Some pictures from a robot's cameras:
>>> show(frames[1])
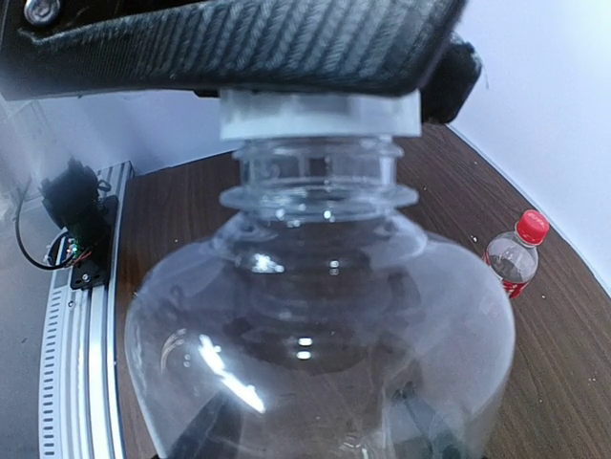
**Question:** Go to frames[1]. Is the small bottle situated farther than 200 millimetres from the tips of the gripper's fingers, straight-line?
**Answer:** yep

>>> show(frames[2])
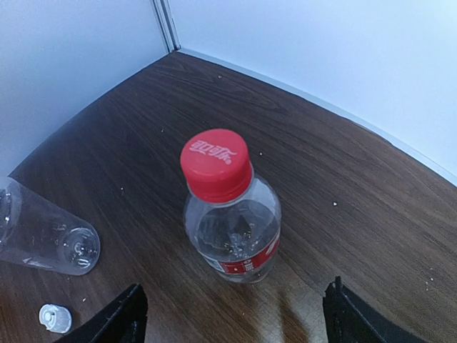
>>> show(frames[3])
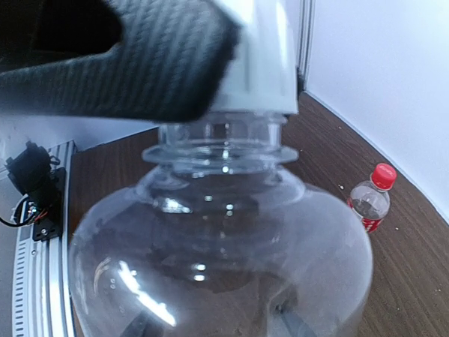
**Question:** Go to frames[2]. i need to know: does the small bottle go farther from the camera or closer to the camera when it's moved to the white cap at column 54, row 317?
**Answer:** farther

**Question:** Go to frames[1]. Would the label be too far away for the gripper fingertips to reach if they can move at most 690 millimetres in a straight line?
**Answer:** nope

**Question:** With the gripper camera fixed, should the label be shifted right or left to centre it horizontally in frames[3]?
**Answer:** left

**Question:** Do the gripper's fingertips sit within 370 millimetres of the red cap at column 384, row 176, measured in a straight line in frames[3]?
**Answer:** yep

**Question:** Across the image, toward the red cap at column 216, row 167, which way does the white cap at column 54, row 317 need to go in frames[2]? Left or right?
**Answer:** right

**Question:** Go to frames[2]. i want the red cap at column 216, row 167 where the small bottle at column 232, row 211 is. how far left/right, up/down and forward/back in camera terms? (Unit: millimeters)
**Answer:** 6 millimetres right, 21 millimetres down, 22 millimetres forward

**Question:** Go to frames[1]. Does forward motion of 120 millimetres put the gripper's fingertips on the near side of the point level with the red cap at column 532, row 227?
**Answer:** yep

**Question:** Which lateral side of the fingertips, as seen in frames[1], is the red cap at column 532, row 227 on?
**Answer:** right

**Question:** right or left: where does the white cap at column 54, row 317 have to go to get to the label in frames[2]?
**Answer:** right

